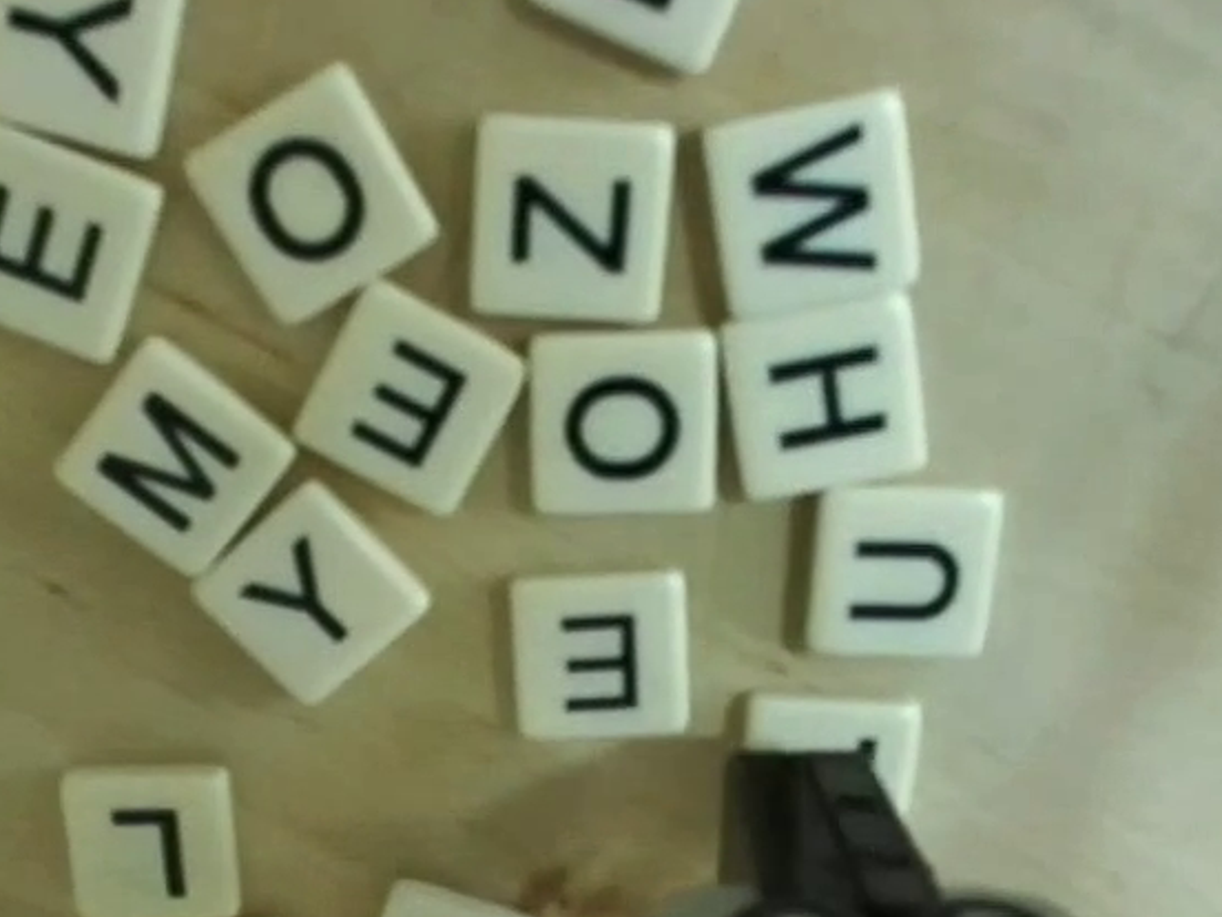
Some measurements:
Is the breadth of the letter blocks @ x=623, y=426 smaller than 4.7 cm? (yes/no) Yes.
